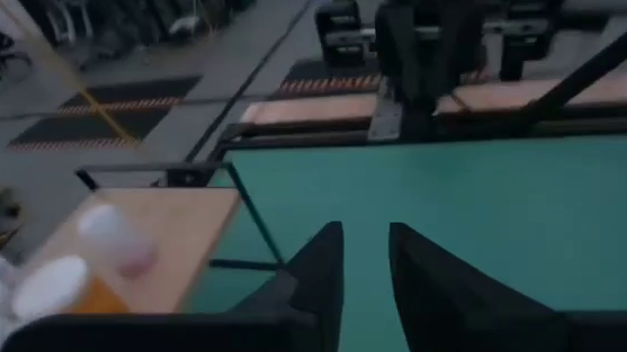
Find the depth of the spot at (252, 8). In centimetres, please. 461.2 centimetres
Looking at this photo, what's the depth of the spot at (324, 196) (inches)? 21.5 inches
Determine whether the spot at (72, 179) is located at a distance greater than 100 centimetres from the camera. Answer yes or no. yes
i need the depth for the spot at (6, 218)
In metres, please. 2.336 metres
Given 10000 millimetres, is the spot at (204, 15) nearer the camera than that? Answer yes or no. yes
